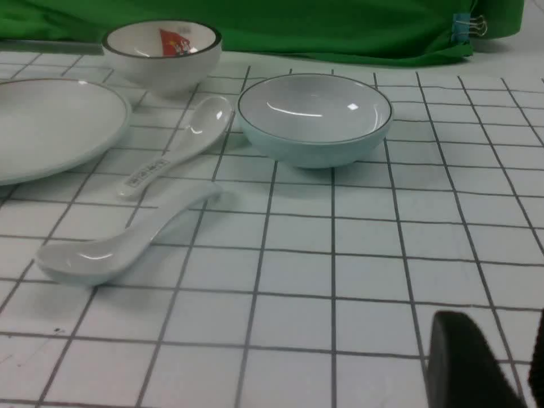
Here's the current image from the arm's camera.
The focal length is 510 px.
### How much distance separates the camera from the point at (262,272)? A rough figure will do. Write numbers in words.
Thirteen inches.

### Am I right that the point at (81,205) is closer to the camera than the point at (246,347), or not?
No.

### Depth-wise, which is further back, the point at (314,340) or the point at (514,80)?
The point at (514,80).

